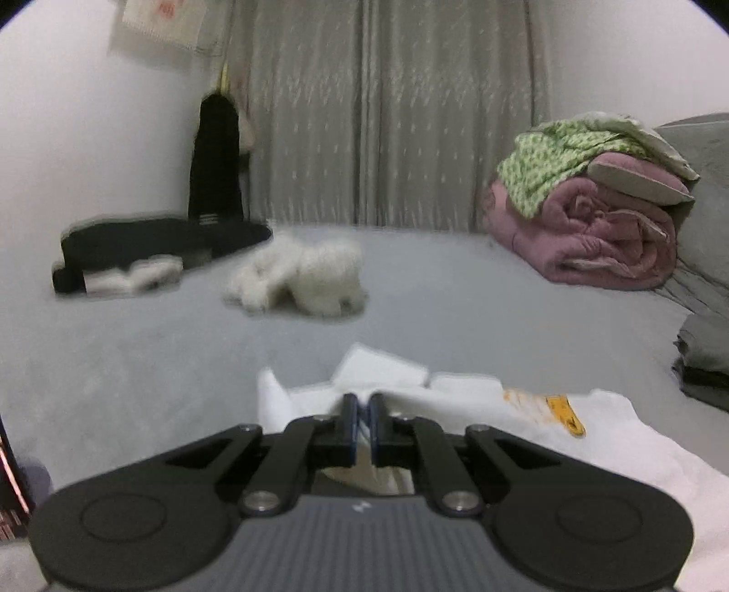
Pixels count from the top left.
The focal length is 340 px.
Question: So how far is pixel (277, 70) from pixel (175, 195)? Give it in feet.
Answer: Approximately 3.9 ft.

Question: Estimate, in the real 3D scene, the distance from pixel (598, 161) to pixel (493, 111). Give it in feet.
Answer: Approximately 5.3 ft.

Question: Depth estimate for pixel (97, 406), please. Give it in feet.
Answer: Approximately 0.9 ft.

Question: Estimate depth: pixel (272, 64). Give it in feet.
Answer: Approximately 6.4 ft.

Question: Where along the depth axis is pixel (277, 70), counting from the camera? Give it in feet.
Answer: Approximately 6.5 ft.

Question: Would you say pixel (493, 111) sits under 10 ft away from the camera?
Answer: Yep.

